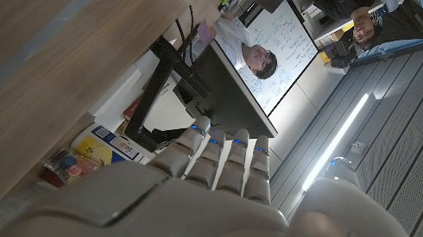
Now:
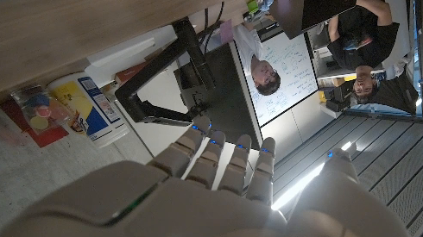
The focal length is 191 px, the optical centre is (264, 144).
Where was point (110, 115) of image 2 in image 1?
[129, 153]
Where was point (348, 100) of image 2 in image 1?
[353, 51]
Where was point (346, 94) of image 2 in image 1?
[349, 45]
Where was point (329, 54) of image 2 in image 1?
[318, 11]
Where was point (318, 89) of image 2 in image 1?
[319, 51]
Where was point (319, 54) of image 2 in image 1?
[309, 15]
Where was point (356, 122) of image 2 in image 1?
[369, 70]
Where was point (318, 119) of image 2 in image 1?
[327, 82]
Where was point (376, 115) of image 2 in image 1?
[388, 54]
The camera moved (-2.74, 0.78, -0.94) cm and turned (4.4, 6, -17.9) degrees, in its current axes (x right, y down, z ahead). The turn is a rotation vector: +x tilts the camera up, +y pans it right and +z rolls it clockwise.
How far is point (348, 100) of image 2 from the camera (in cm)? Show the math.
Same point in image 1: (353, 51)
Lens distortion: small, but non-square pixels can throw off triangulation
Depth by eye ≈ 262.2 cm
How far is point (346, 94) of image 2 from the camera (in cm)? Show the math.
Same point in image 1: (349, 45)
Lens distortion: small, but non-square pixels can throw off triangulation
Depth by eye ≈ 253.0 cm
